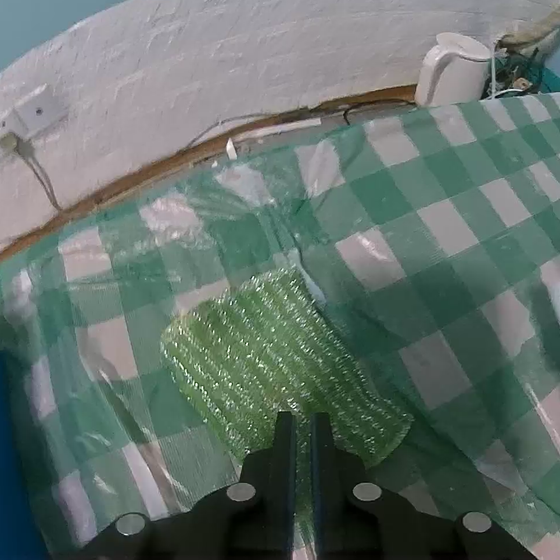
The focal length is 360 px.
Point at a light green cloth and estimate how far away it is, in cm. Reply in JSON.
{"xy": [253, 353], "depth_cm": 14.4}
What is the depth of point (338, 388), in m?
0.143
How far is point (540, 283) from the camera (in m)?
0.189
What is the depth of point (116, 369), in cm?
16.1
